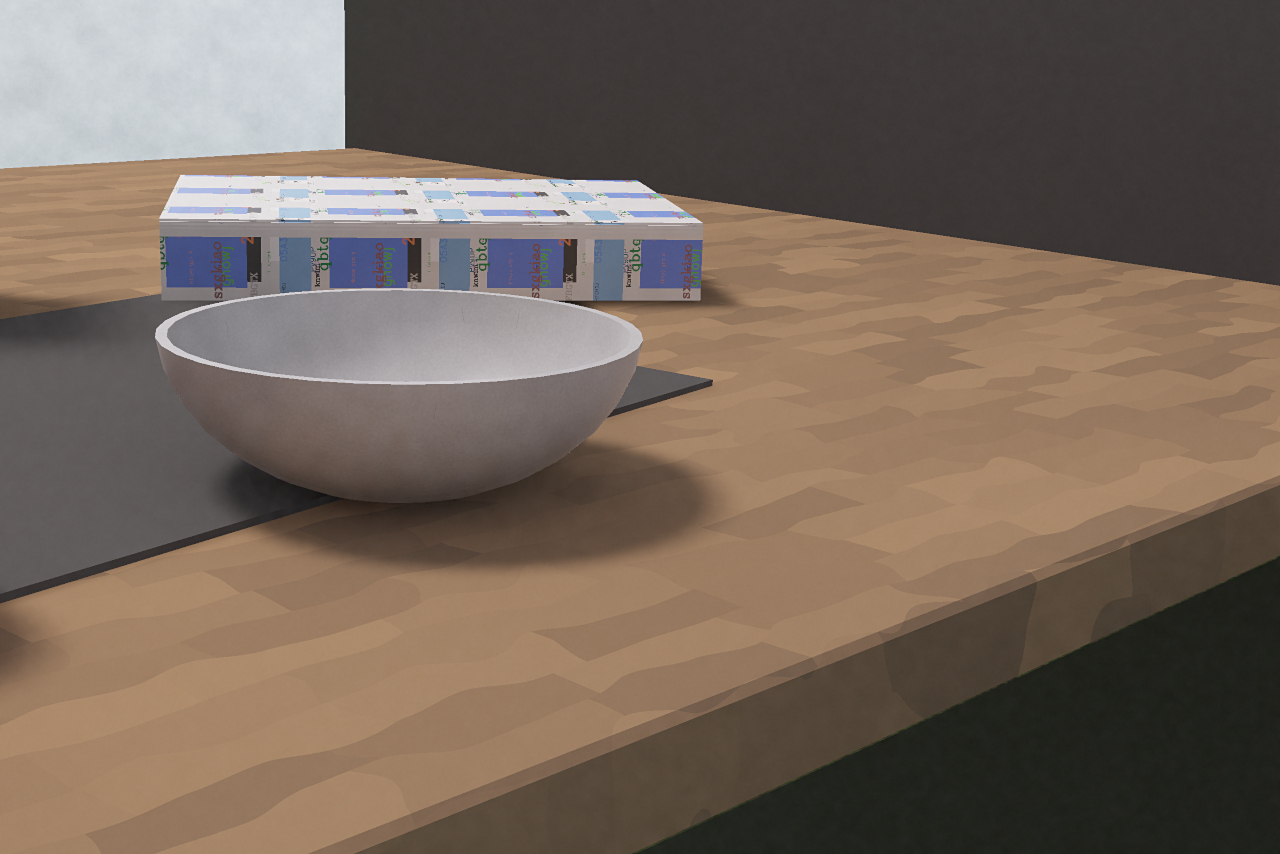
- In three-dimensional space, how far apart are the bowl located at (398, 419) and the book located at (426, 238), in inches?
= 13.2
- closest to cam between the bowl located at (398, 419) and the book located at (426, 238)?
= bowl
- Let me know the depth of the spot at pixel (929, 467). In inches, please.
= 21.5
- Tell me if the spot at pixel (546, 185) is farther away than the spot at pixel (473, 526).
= yep
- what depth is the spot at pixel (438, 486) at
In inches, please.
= 18.4
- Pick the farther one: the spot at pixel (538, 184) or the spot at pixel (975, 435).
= spot at pixel (538, 184)
